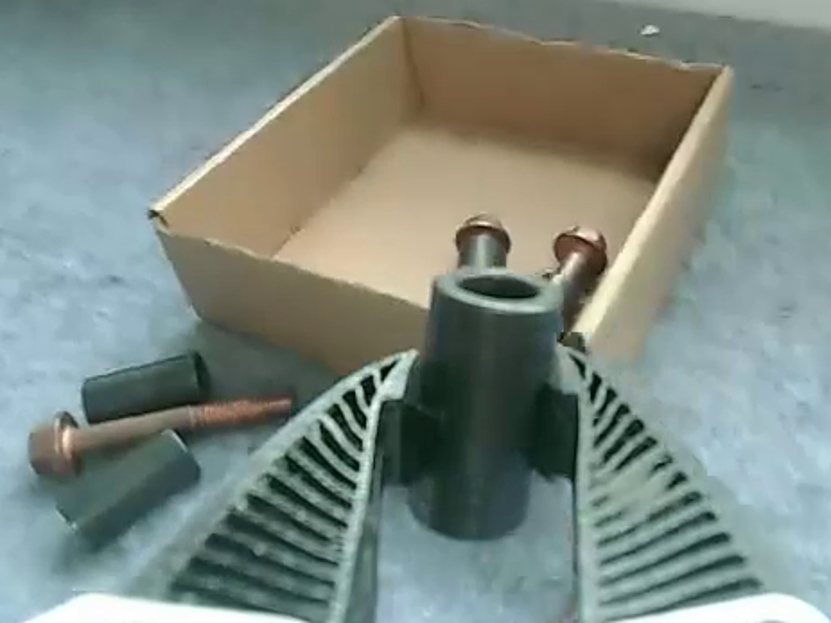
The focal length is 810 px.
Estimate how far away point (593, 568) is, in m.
0.082
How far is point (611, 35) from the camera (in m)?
0.448
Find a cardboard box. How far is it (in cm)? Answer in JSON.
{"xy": [309, 236], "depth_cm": 32.4}
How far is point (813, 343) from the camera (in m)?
0.268
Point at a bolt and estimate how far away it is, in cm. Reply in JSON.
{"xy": [480, 239], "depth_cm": 28.9}
